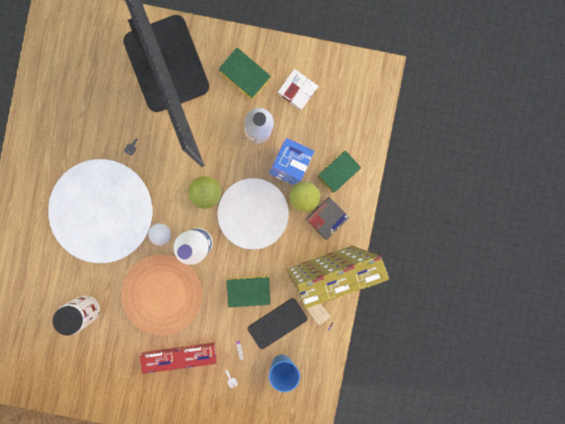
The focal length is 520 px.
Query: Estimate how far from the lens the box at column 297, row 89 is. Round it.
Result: Maybe 4 ft.
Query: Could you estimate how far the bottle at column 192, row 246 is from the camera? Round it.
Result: 4 ft from the camera.
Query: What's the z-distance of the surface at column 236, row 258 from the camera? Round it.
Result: I'd estimate 4 ft.
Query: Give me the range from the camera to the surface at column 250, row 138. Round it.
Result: The camera is 4 ft from the surface at column 250, row 138.
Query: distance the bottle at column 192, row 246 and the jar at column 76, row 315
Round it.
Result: approx 1 ft
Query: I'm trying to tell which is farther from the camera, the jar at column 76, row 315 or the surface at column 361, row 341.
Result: The surface at column 361, row 341, I'd say.
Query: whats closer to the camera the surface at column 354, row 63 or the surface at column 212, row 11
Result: I'd say the surface at column 354, row 63.
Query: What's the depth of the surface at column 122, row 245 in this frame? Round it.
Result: About 4 ft from the camera.
